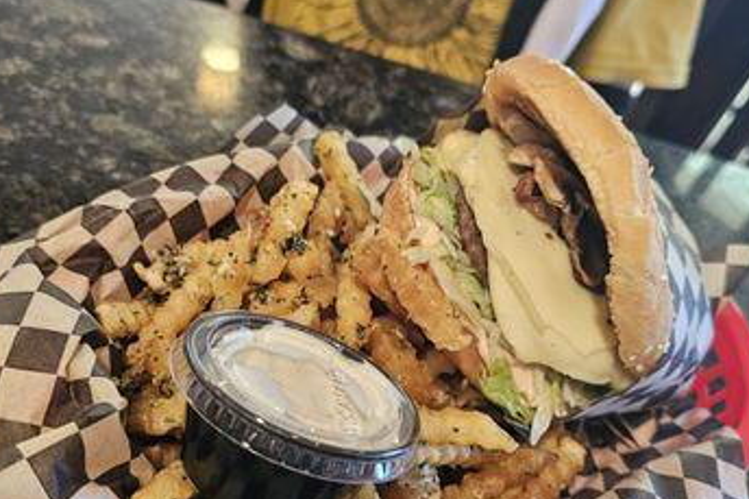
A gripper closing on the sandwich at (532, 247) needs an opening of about 120 mm.
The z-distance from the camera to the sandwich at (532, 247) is 353 mm.
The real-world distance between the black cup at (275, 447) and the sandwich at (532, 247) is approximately 138 mm.
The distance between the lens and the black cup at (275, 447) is 259 mm.
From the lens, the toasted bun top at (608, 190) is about 320 mm away.
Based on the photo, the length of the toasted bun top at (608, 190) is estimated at 103 mm.
